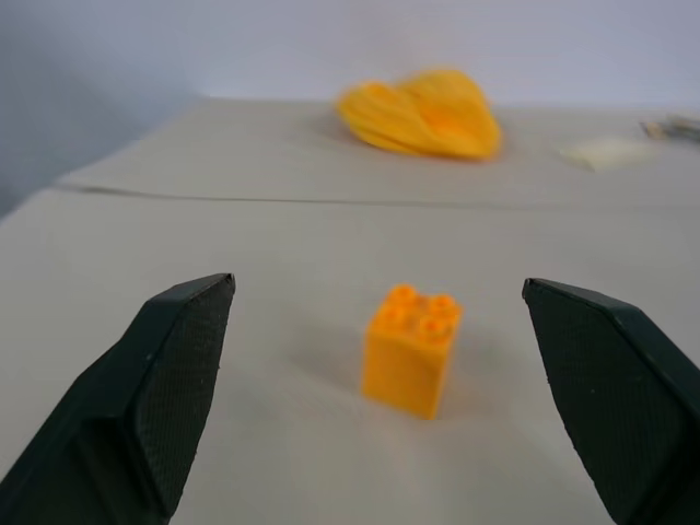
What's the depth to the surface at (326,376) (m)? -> Estimated at 0.176 metres.
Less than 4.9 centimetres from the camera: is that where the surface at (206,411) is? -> Nope.
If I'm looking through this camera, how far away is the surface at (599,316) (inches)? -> It's 2.9 inches away.
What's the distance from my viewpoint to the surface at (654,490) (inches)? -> Somewhere near 2.4 inches.
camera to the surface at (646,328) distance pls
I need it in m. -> Close to 0.070 metres.
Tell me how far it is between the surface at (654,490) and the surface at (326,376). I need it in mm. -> Just about 127 millimetres.
